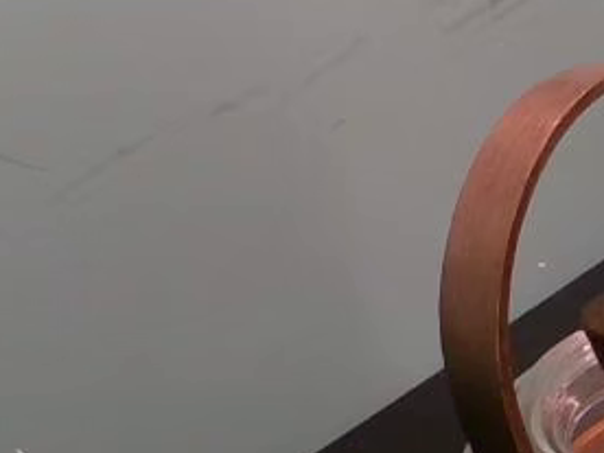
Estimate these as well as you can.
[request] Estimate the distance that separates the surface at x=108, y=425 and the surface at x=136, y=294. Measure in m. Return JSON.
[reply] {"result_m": 0.067}
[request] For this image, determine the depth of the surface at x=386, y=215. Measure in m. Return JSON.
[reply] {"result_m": 0.439}
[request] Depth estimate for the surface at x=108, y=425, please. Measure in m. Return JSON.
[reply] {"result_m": 0.428}
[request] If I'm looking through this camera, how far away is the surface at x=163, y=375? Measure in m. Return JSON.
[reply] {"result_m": 0.428}
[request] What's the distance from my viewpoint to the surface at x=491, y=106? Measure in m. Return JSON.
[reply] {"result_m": 0.441}
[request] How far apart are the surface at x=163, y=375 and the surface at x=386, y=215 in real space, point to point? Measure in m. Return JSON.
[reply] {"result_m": 0.134}
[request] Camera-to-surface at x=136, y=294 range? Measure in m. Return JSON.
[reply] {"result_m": 0.412}
